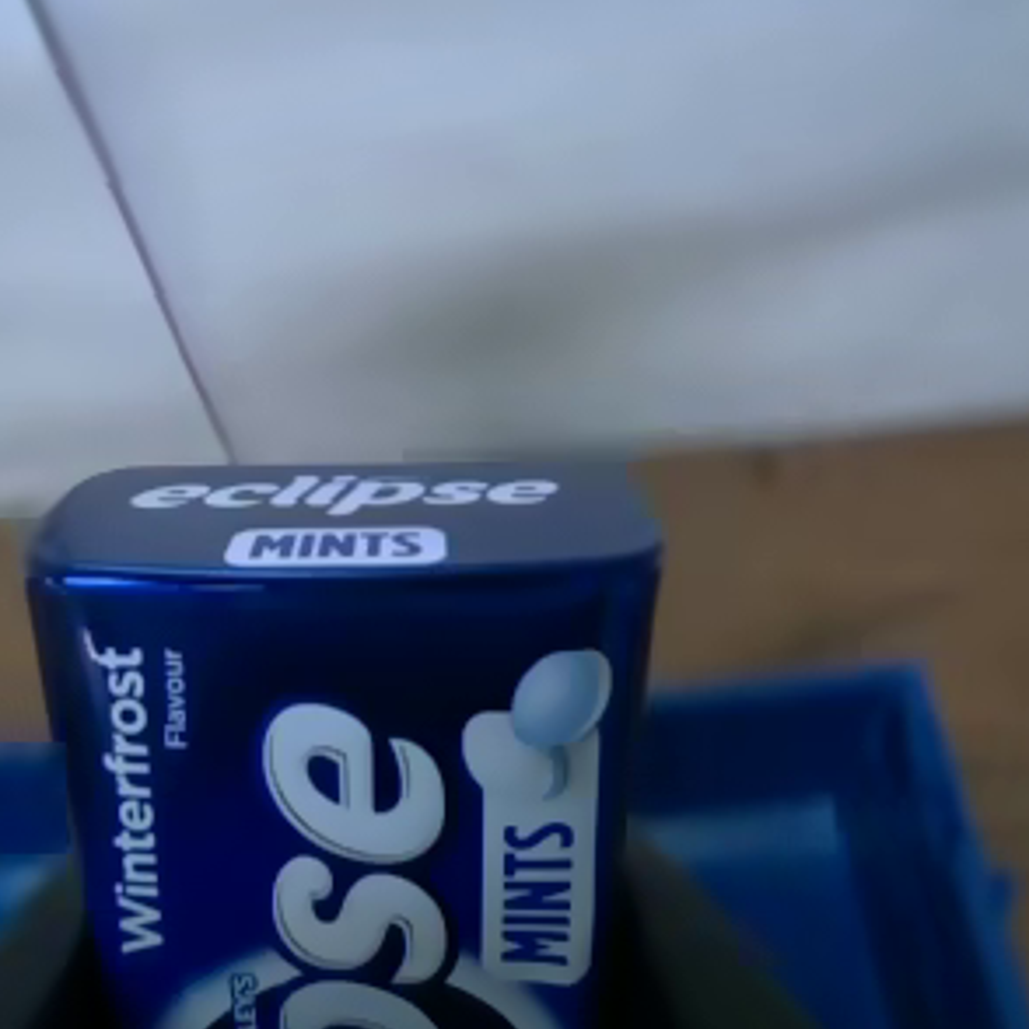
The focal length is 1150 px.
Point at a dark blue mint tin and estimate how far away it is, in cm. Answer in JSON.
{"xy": [351, 687], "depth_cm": 6.6}
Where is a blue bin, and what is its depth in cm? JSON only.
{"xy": [859, 862], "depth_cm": 31.7}
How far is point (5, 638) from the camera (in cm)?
41.2
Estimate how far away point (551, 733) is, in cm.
6.7
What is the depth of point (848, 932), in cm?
31.6
